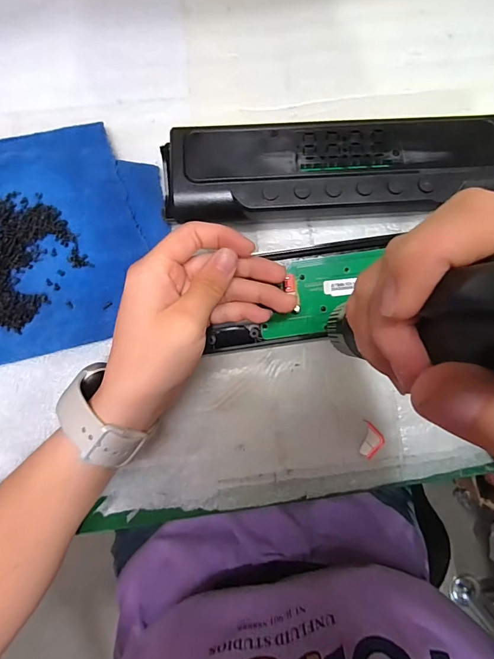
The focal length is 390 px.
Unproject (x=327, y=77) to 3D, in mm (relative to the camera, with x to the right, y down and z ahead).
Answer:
(68, -211, 297)

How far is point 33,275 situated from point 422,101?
1.111ft

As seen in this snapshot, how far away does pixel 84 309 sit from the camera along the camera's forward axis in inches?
11.57

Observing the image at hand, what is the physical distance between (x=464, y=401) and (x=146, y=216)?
262 millimetres

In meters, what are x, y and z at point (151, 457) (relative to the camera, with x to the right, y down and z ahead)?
(-0.067, 0.088, 0.294)

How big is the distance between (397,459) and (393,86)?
296 mm

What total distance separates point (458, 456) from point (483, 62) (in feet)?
1.055

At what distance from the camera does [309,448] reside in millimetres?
295

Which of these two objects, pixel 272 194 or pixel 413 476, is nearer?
pixel 272 194

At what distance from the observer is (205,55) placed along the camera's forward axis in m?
0.299

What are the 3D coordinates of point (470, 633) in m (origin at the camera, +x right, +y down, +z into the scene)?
(0.130, 0.172, 0.241)

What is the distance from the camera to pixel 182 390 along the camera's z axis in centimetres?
29.5

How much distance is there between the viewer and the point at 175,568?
399 millimetres

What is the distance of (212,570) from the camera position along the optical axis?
370mm

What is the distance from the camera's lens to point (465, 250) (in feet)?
0.323

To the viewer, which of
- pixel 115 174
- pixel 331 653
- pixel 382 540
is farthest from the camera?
pixel 382 540

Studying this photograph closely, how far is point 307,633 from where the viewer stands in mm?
250

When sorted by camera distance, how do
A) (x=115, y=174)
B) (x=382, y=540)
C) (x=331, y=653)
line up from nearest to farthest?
(x=331, y=653)
(x=115, y=174)
(x=382, y=540)

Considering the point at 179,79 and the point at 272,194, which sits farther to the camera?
the point at 179,79

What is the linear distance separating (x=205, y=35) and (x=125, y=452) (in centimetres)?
32.4

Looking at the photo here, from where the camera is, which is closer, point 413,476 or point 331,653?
point 331,653

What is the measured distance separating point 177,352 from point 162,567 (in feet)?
0.943

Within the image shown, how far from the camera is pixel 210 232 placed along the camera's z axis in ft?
0.791
